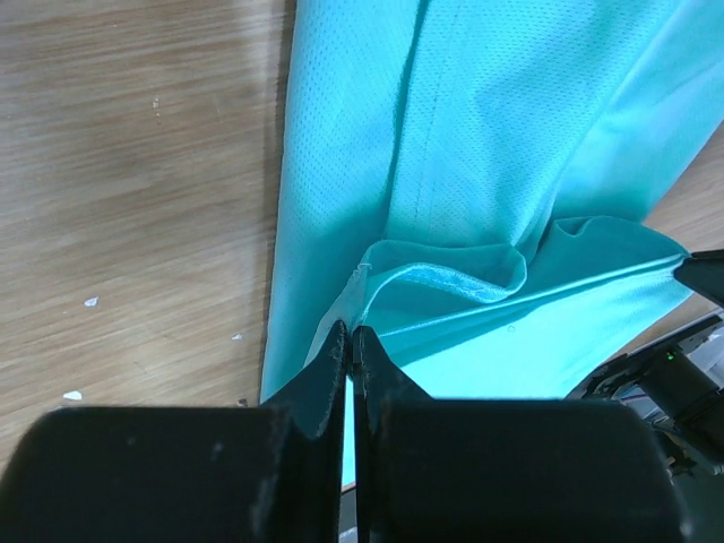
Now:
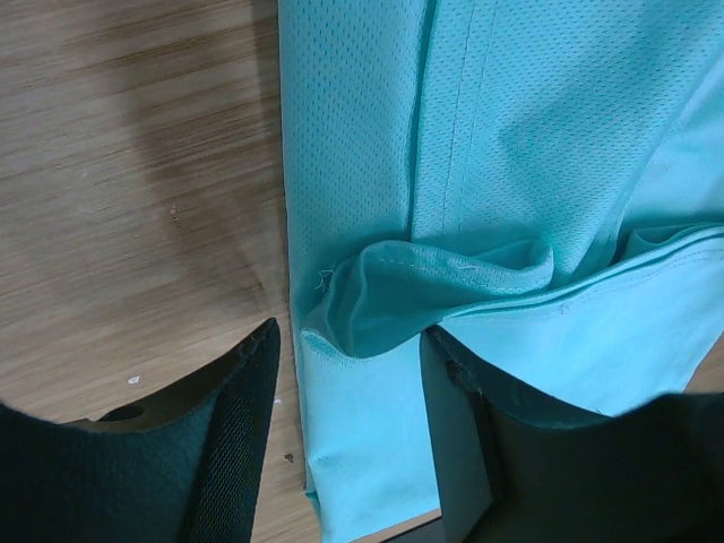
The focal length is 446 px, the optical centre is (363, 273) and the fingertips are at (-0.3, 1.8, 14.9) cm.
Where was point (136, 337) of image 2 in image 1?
[99, 250]
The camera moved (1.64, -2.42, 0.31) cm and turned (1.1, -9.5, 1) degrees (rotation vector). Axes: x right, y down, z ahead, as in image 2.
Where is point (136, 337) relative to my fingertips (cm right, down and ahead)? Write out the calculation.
Same point in image 1: (99, 250)
Lens distortion: small
Without the rotation = (99, 250) rotated by (-1.1, 9.5, -1) degrees = (191, 264)
Disparity in y = 264 - 337 = -73 px
Pixels from centre = 264 - 273 = -9 px
Depth = (focal length · move down - pixels from centre · move ahead) / disparity = (446 · (-2.42) - (-9) · 0.31) / (-73) = (-1079.32 - (-2.79)) / (-73) = -1076.53 / (-73) = 14.7 cm
Right of the camera = (x - centre x) · depth / focal length = (136 - 363) · 14.7 / 446 = -7.5 cm
Down from the camera = (y - centre y) · depth / focal length = (337 - 273) · 14.7 / 446 = 2.1 cm
Offset = (right, down, depth) - fingertips = (-7.5, 2.1, 14.7) - (-0.3, 1.8, 14.9) = (-7.2, 0.3, -0.2) cm
Between the fingers? no
